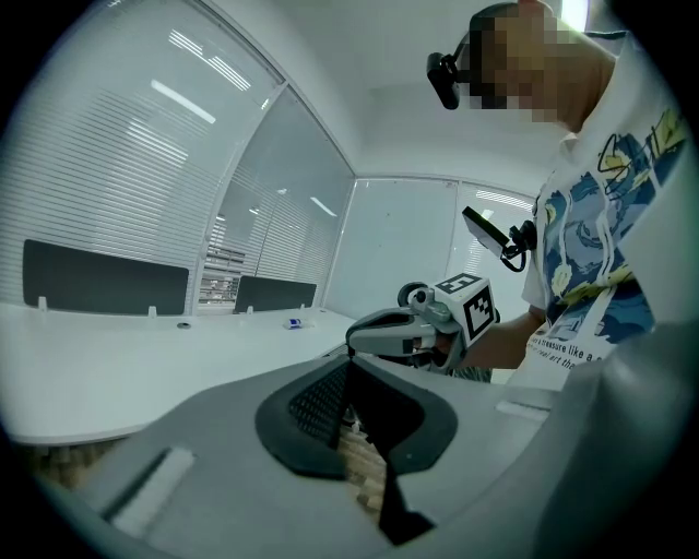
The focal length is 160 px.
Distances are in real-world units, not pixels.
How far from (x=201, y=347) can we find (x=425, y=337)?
73.8 centimetres

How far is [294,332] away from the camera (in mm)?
917

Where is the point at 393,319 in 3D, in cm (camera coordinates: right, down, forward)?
(6.5, 6.2, 22.7)

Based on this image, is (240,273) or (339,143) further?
(339,143)

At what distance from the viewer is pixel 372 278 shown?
5.133 feet

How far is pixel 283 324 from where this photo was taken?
94.9 centimetres

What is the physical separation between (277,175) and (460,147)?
188.1cm

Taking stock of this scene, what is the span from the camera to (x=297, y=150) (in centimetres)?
100.7

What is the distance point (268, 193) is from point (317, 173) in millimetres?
540

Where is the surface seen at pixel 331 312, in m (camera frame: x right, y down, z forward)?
(-0.167, 0.361, 1.598)

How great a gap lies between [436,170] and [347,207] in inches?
40.59

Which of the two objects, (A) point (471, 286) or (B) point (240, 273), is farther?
(B) point (240, 273)

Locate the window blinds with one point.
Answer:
[110,165]

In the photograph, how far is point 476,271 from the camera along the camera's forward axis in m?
1.18

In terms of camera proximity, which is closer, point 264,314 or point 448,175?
point 264,314

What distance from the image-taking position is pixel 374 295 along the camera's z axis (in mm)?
1541

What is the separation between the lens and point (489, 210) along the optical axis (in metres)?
1.17

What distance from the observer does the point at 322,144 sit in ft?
3.94
